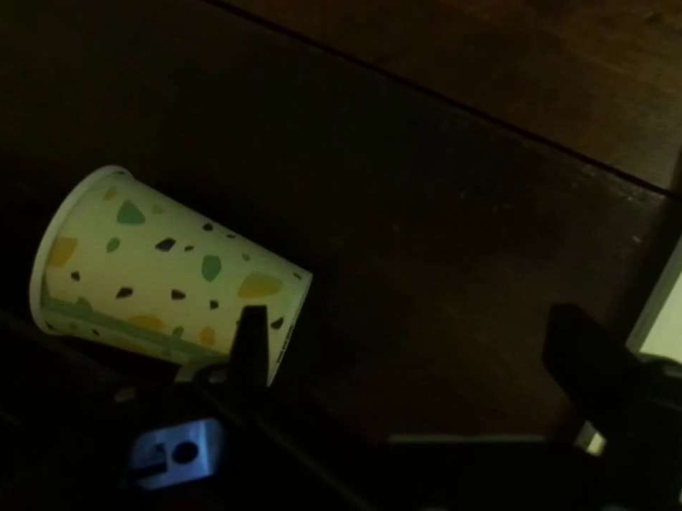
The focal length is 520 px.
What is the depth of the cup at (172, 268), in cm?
23.4
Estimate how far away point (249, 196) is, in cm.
28.1
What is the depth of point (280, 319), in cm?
22.1
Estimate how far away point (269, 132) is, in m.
0.270
